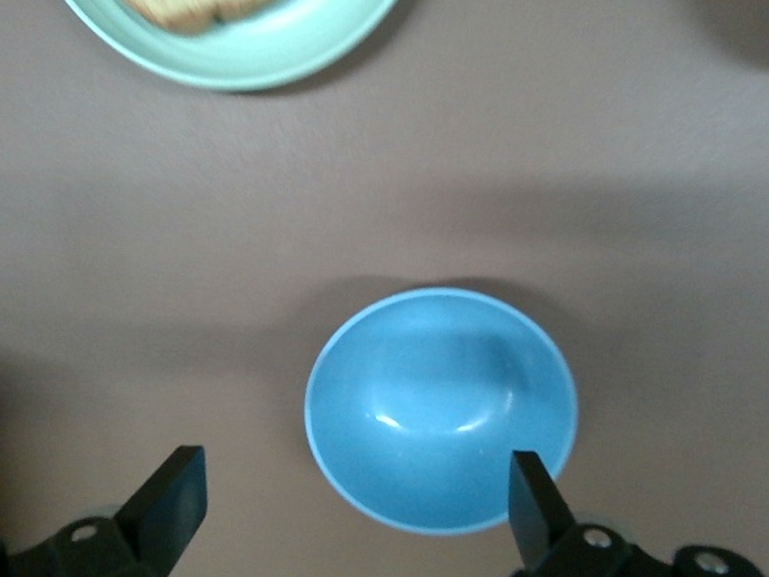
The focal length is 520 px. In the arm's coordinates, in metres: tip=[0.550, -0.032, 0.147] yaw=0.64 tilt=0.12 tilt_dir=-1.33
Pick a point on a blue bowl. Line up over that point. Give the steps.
Blue bowl: at (437, 383)
Where the gripper would land: (383, 347)
Offset right in the image ≈ 0.031 m
Offset up in the image ≈ -0.025 m
Image right, in the arm's axes = (cos(yaw), sin(yaw)) = (cos(0.64), sin(0.64)) = (0.802, 0.597)
Image up, in the arm's axes = (-sin(yaw), cos(yaw)) = (-0.597, 0.802)
Move = offset right × image right + offset up × image up = 0.031 × (0.802, 0.597) + (-0.025) × (-0.597, 0.802) = (0.040, -0.002) m
Goal = tip + move = (0.550, -0.032) + (0.040, -0.002) = (0.590, -0.034) m
Distance to move = √(0.040² + (-0.002)²) = 0.040 m
Lined up already (within 0.02 m)? 0.040 ≥ 0.02, so no
